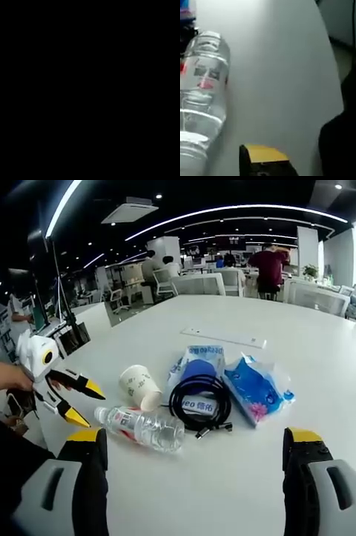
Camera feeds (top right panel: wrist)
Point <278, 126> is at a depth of 0.239 m.
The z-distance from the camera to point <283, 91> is 0.283 m.
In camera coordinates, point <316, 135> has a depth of 0.245 m.
